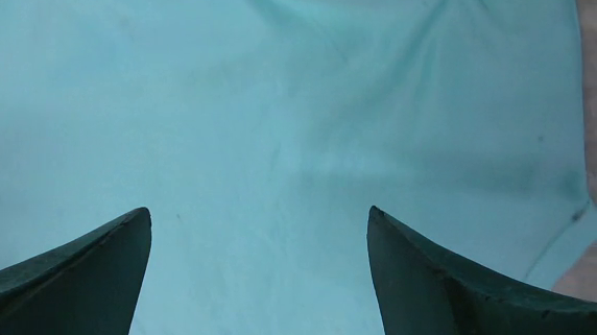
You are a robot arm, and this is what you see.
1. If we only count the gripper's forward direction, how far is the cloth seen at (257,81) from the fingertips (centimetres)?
10.7
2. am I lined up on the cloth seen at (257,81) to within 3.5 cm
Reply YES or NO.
YES
